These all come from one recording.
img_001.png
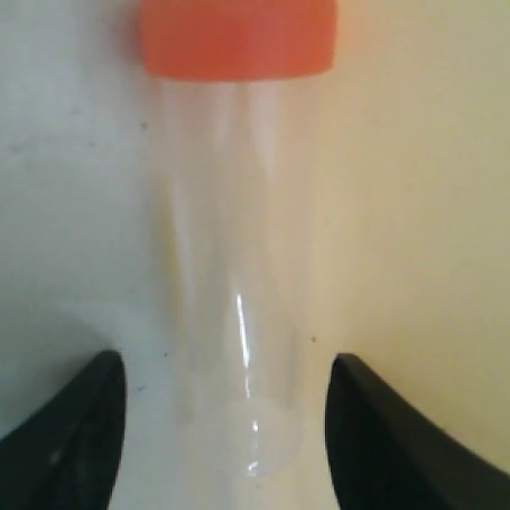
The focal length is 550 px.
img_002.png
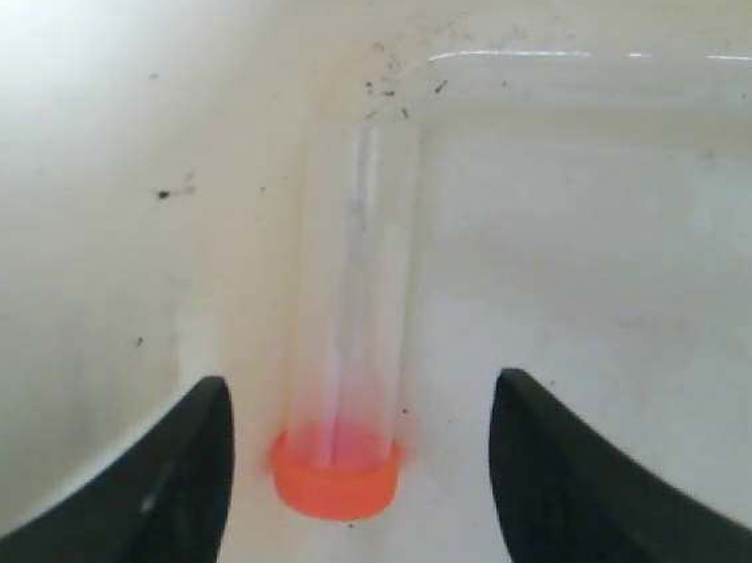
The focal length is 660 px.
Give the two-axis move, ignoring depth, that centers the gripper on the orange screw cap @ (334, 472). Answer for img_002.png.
The lateral and vertical move bringing the gripper in line with the orange screw cap @ (334, 472) is 0.6 cm left and 4.6 cm down.
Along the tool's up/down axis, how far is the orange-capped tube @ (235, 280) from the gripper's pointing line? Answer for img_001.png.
Measured in the wrist cam image, the orange-capped tube @ (235, 280)'s vertical distance from the end effector's aim line is 2.2 cm up.
